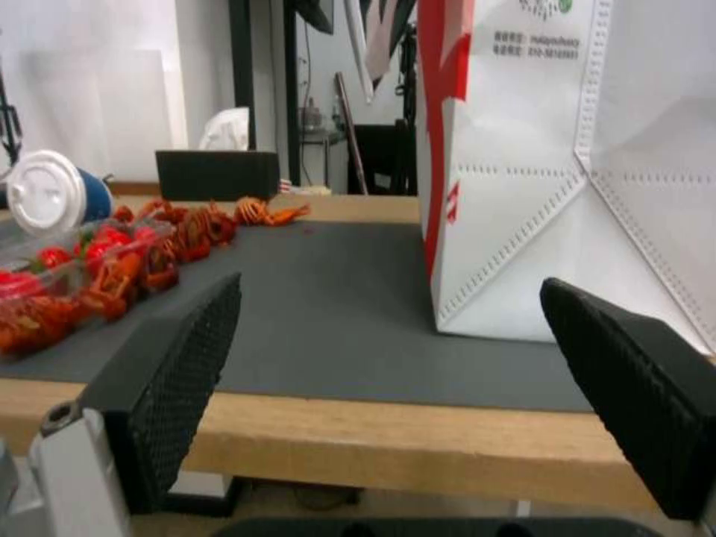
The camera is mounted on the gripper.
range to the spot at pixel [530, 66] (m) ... 0.236
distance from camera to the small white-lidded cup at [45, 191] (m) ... 0.484
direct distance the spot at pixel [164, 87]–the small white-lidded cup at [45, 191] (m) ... 0.370
